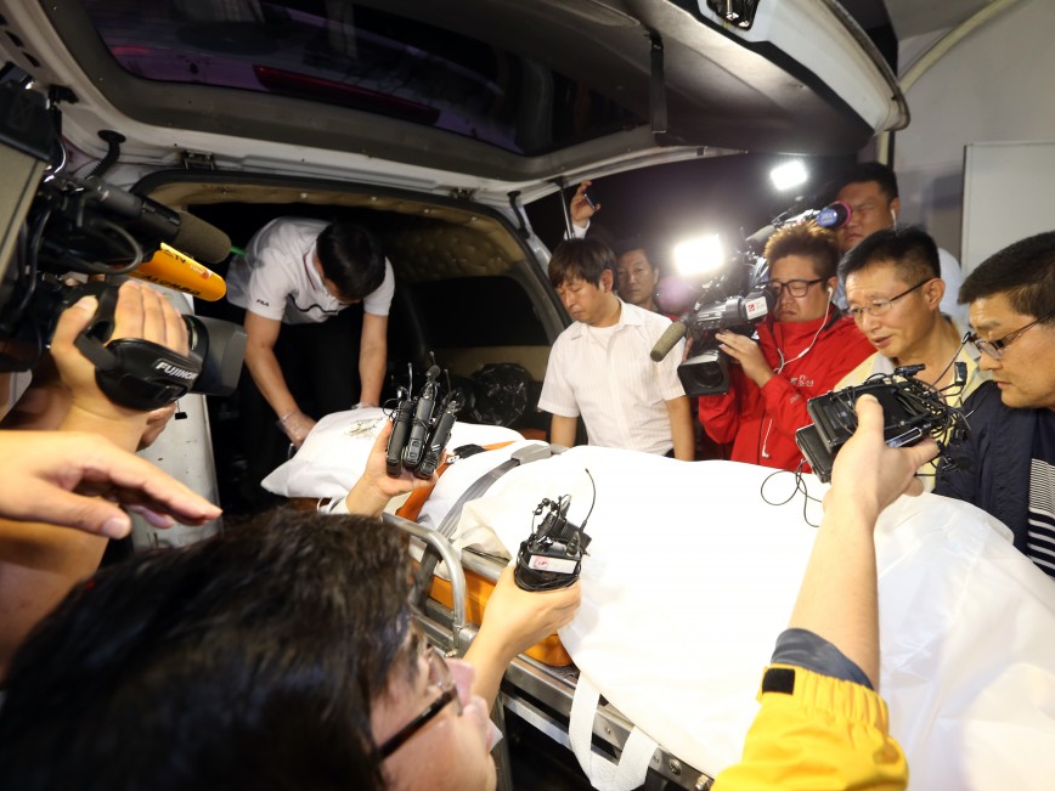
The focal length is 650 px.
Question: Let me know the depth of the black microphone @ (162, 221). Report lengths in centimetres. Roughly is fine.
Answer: 65 cm

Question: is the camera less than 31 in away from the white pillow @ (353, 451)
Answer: No

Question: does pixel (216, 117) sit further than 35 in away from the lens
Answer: Yes

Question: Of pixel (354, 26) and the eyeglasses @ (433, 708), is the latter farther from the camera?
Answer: No

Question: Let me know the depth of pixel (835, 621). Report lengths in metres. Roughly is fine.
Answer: 0.54 m

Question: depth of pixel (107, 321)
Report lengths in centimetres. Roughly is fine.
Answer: 58 cm

